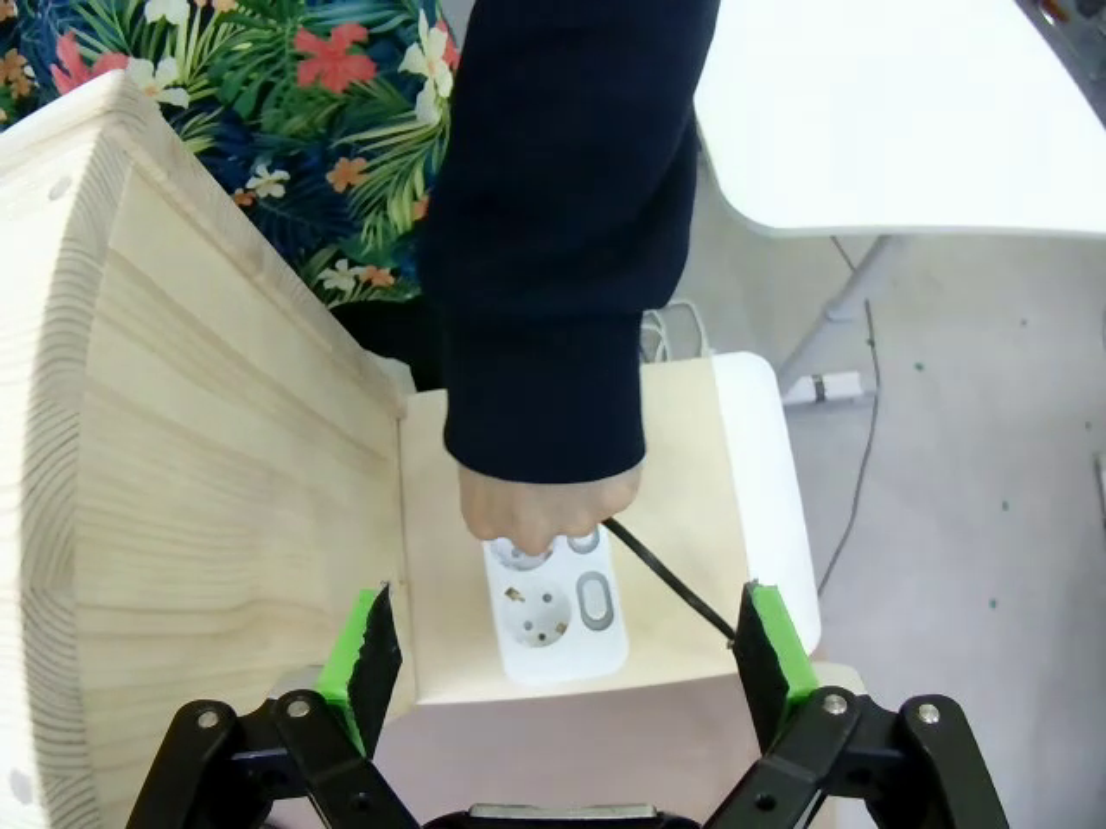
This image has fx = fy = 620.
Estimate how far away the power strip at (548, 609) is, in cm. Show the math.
Real size ≈ 6.9 cm
Endpoints: (492, 618), (619, 598)
Apparent size = √((619 - 492)² + (618 - 598)²) = 129 px
Depth = focal length × real size / apparent size = 620 × 6.9 / 129 = 33.2 cm
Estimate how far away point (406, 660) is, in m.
0.346
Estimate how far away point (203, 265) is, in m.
0.178
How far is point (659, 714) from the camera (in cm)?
38.7
